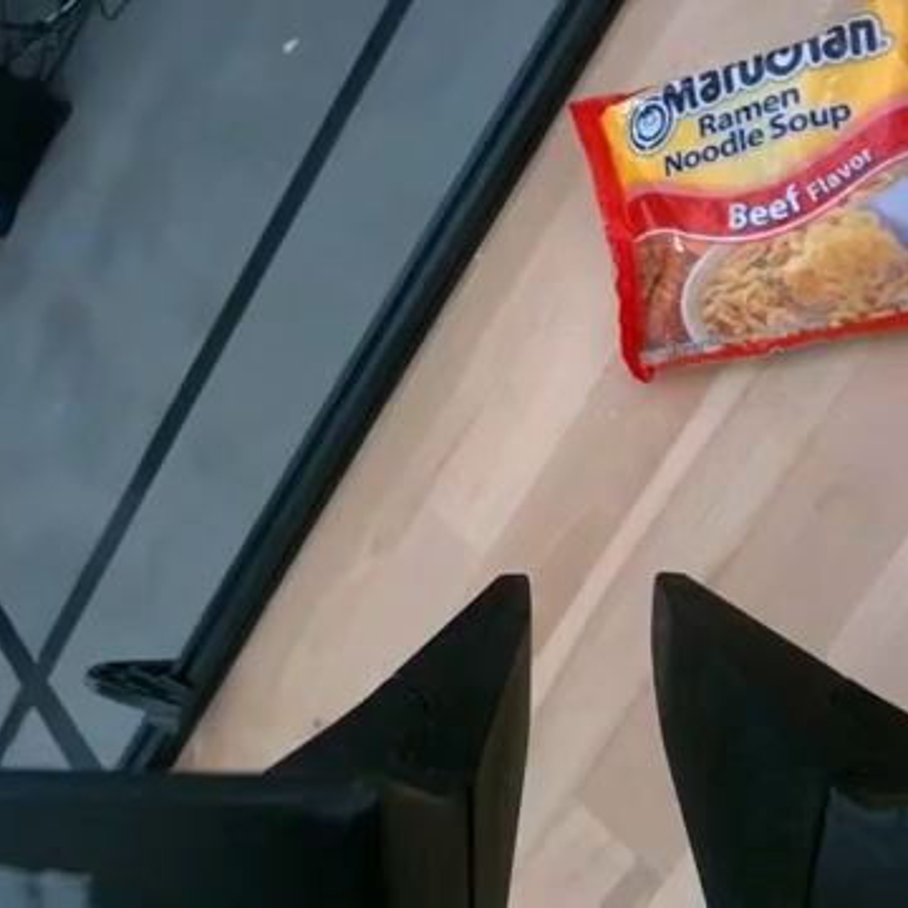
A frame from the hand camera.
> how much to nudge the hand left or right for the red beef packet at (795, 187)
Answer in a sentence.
The horizontal offset in the image from the tool tip to the red beef packet at (795, 187) is 9.1 cm to the right.
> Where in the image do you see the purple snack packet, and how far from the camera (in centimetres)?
I can't see the purple snack packet here.
